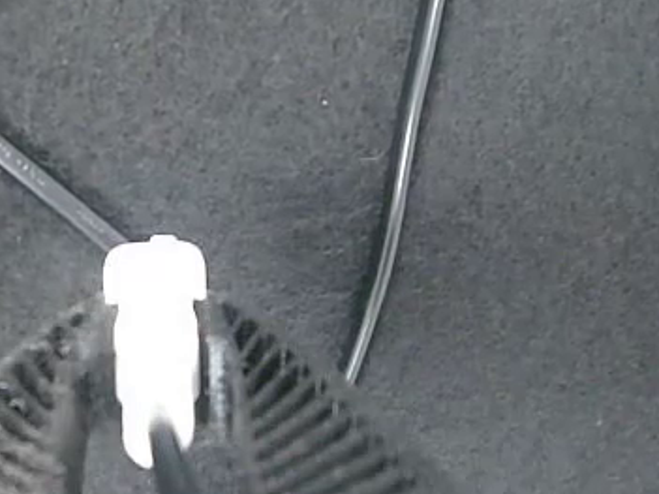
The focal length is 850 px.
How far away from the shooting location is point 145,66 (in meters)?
0.157

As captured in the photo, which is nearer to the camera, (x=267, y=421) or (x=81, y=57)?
(x=267, y=421)

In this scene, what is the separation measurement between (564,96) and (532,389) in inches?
2.35

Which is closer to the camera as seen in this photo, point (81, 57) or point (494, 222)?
point (81, 57)

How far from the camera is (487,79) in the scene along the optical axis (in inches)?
6.69

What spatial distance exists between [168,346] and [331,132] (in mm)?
66

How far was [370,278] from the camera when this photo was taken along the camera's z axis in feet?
0.569

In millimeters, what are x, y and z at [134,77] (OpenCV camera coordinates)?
(-37, -32, 157)

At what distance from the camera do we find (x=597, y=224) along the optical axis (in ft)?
0.590

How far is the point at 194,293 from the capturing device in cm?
12.6

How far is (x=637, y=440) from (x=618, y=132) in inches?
2.55

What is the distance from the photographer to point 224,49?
0.159 meters

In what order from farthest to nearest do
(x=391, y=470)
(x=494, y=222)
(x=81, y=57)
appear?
(x=494, y=222)
(x=81, y=57)
(x=391, y=470)

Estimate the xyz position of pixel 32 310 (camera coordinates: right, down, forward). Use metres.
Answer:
(-0.058, 0.013, 0.163)

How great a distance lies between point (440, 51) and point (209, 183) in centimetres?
5.1

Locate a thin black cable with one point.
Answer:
(430, 53)

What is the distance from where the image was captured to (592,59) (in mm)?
173

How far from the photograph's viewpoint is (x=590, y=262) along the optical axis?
0.181 meters
